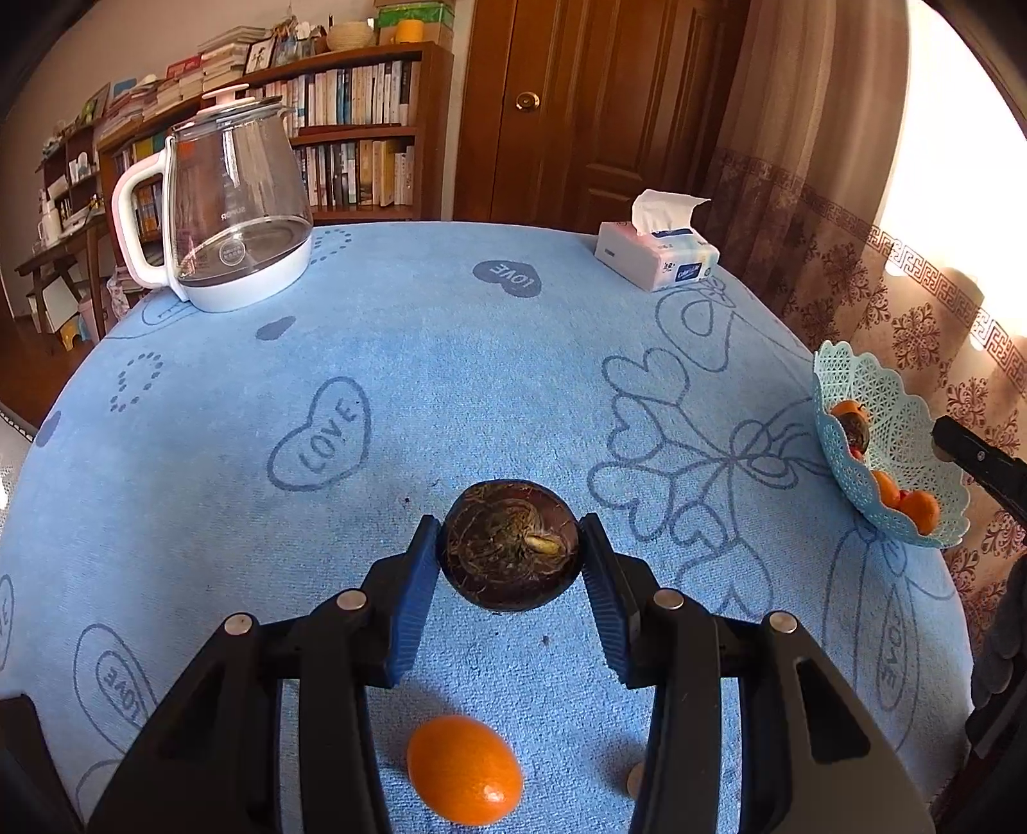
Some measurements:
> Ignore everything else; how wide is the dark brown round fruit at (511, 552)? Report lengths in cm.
About 4.1 centimetres, judging by the image.
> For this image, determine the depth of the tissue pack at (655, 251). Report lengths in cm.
Looks like 35.3 centimetres.
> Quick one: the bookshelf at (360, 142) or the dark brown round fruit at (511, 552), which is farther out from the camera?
The bookshelf is more distant.
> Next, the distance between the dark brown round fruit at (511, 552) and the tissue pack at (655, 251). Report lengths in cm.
roughly 35.8 centimetres
